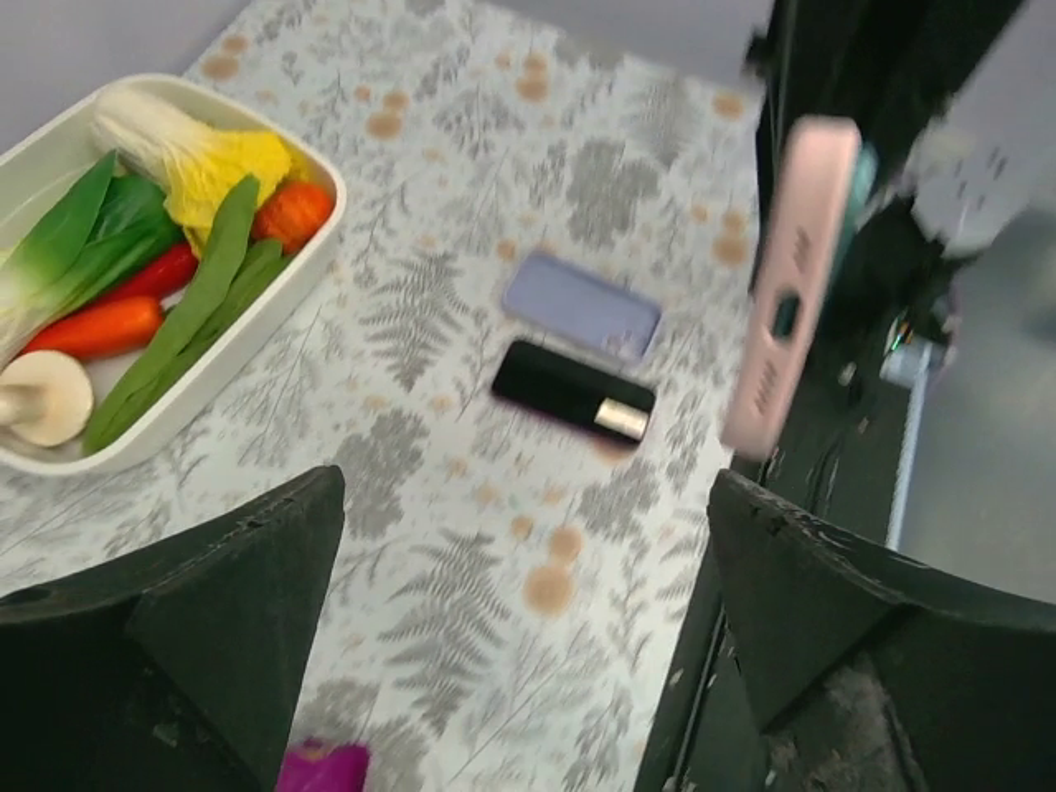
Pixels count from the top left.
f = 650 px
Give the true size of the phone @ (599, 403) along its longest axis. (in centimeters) 14.5
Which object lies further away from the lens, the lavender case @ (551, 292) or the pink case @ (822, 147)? lavender case
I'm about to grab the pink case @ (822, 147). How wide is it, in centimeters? 1.3
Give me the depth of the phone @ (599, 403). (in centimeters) 59.5
